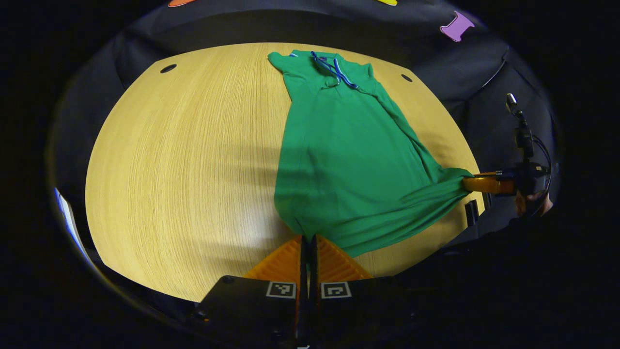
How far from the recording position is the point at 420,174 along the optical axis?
19.4cm

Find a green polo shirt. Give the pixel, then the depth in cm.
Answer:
(348, 155), 18.1 cm

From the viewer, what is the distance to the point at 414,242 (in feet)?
0.535

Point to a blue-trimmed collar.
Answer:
(334, 70)

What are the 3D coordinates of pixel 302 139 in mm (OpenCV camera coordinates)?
(-6, -49, 176)

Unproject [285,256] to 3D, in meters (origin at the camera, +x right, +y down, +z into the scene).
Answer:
(-0.015, 0.062, 0.092)

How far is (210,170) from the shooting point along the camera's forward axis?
0.158 m

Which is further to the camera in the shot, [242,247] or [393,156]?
[393,156]

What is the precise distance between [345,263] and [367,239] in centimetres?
8.0

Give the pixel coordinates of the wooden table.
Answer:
[184, 159]

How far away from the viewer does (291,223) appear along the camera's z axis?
5.67 inches

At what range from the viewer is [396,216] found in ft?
0.529

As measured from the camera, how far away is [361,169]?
178 millimetres

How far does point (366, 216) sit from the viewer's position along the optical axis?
15.7 cm

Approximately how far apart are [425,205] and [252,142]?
0.250 m

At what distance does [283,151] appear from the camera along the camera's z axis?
6.59 inches

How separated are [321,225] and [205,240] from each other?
0.435 ft

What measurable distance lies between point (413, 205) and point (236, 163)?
23.0cm
